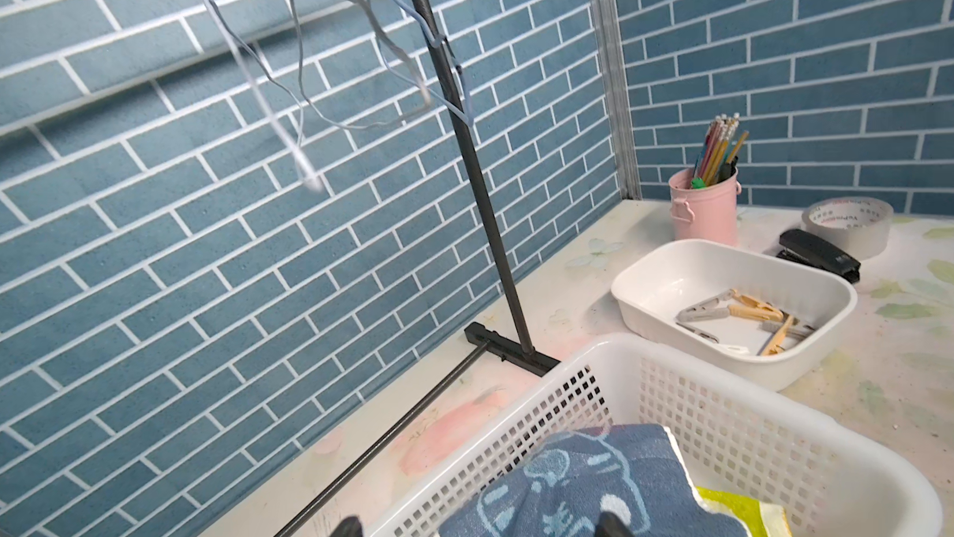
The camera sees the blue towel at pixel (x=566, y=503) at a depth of 30.5 cm.
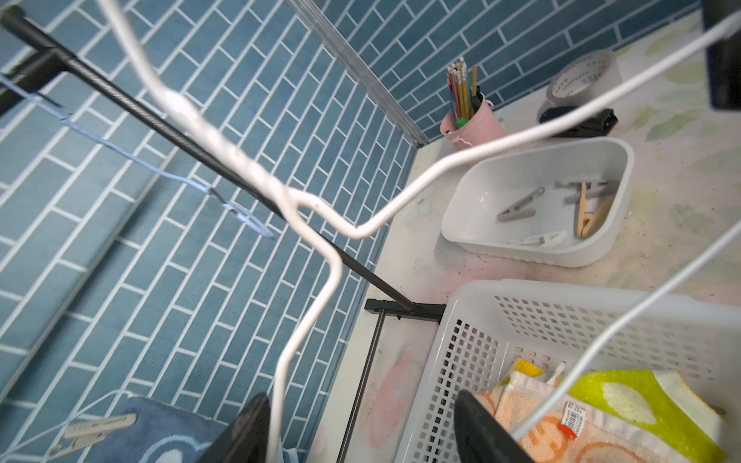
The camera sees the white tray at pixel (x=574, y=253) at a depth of 30.8 cm.
